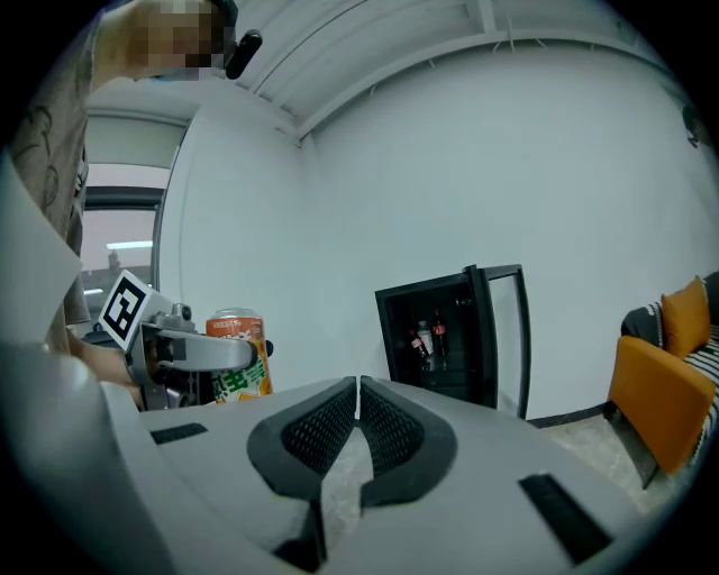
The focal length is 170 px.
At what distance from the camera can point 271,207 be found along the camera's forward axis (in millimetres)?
1009

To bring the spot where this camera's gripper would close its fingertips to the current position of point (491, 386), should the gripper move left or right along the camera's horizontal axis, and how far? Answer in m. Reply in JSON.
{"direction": "right", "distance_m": 0.454}

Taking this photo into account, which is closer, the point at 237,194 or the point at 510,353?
the point at 510,353

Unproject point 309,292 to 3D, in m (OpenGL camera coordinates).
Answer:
(-0.350, -0.025, -1.144)

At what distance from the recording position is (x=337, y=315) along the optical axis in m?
1.198

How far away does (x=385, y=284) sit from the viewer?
104.7cm

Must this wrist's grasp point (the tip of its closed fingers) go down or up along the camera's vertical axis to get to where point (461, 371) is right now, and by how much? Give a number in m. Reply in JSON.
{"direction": "down", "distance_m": 0.371}

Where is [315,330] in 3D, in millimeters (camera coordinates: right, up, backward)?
(-307, -286, -1120)

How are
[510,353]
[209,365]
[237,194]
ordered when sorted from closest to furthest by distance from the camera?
[209,365], [510,353], [237,194]

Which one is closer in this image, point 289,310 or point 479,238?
point 479,238

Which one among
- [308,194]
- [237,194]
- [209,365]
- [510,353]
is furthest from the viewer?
[308,194]

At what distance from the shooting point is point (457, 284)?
1.738ft

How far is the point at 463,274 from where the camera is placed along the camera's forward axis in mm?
512

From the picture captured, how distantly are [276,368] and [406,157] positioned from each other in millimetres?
1534

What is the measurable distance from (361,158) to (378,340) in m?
1.314

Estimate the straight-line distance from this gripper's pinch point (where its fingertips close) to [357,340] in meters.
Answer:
1.084

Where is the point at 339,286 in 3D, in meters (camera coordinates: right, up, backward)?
(-0.143, 0.014, -1.185)

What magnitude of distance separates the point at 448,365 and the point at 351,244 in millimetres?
947

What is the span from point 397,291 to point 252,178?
1.191m

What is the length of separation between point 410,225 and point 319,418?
3.426ft

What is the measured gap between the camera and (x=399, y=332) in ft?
2.368

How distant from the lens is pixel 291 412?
0.063 metres

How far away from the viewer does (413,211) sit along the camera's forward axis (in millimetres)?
942

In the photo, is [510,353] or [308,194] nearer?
[510,353]

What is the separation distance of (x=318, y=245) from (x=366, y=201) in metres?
0.477

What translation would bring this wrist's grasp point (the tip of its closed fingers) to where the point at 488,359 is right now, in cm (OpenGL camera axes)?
(42.5, -17.9, -34.7)

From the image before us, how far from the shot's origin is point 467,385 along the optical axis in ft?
2.389
